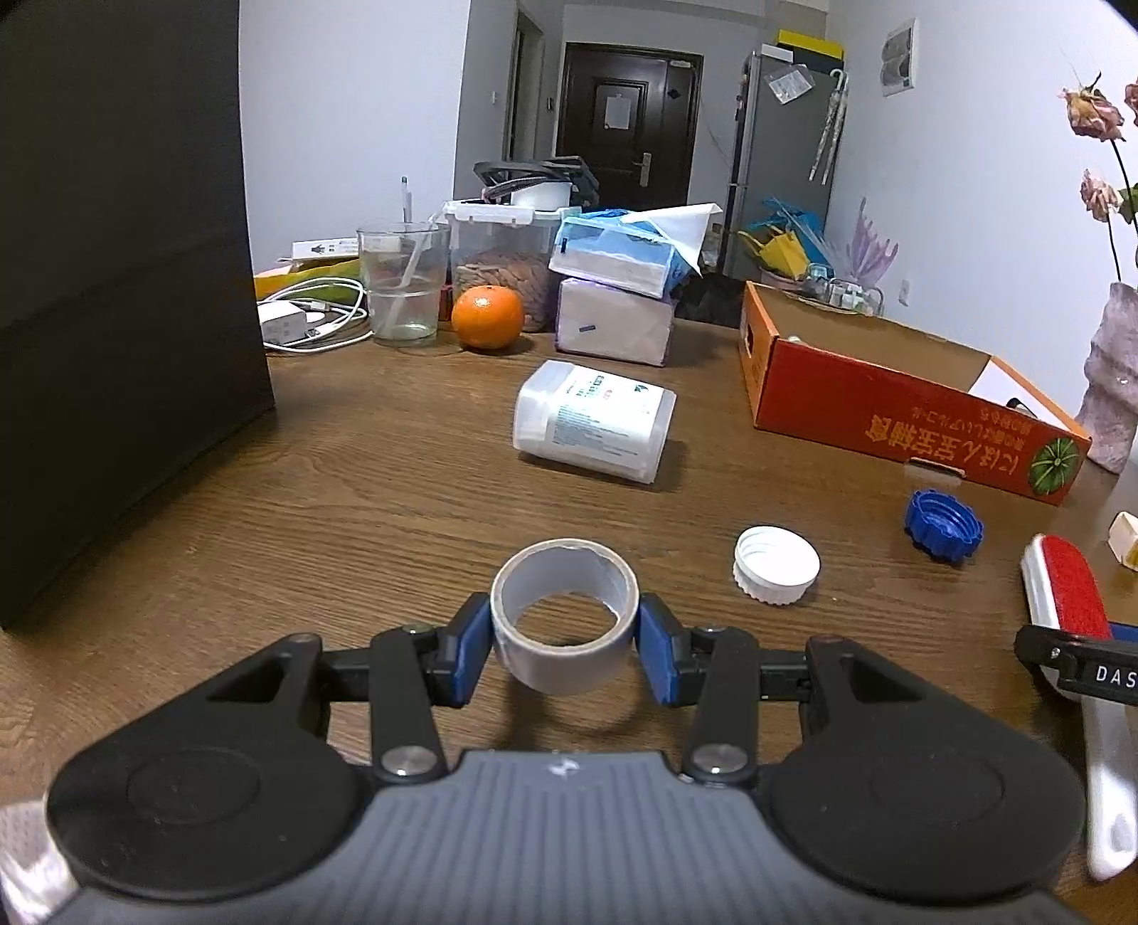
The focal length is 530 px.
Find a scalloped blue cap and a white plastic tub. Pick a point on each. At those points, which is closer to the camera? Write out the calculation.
Scalloped blue cap: at (942, 526), depth ≈ 24.9 cm
White plastic tub: at (593, 420), depth ≈ 28.2 cm
Comparison: 24.9 < 28.2
Closer: scalloped blue cap
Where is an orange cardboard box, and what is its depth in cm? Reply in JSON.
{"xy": [888, 405], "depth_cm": 33.5}
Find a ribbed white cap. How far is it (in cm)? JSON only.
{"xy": [774, 566], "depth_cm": 22.6}
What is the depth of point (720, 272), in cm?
294.9
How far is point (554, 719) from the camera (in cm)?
17.1
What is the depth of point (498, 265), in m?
0.482
